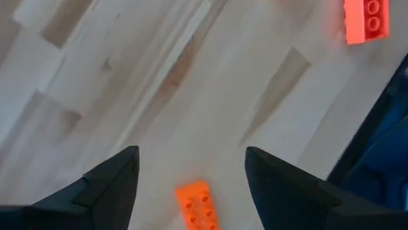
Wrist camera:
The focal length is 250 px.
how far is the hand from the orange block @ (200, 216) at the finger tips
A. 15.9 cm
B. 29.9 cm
A. 15.9 cm

